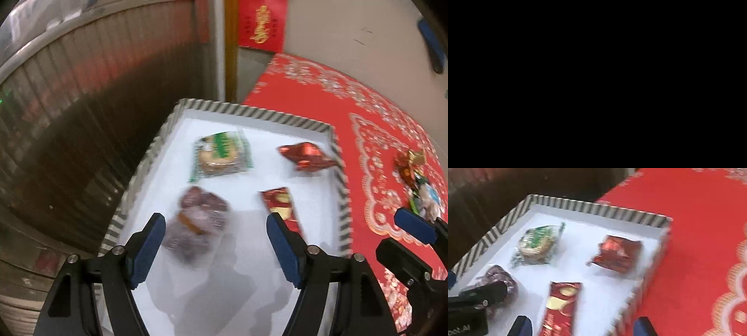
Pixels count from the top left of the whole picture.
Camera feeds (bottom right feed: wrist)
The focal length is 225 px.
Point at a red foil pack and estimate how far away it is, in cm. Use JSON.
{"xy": [617, 252], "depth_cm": 20.8}
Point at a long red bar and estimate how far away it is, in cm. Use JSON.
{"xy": [559, 318], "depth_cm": 20.9}
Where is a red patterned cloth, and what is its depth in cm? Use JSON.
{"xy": [739, 230], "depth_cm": 23.7}
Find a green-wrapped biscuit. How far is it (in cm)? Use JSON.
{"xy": [537, 243], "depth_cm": 27.4}
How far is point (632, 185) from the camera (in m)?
0.359
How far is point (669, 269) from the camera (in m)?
0.231
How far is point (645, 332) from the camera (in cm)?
10.0
